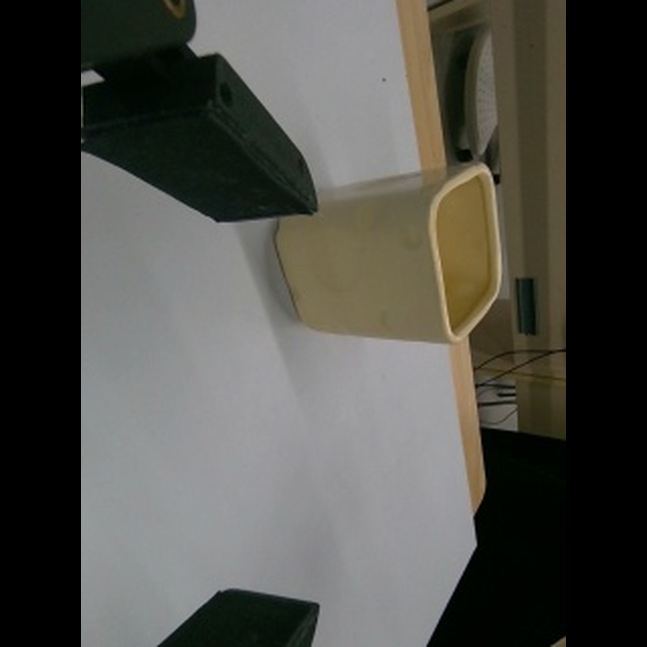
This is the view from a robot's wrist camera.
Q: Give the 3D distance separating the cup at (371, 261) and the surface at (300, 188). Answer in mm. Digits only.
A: 145
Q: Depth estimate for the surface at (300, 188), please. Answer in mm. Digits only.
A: 88
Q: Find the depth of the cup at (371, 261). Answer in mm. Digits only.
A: 230
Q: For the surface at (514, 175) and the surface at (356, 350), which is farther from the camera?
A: surface at (514, 175)
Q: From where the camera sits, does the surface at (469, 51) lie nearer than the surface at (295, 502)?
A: No.
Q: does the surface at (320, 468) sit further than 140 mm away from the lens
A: Yes.
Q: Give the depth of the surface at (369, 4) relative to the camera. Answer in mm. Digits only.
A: 337
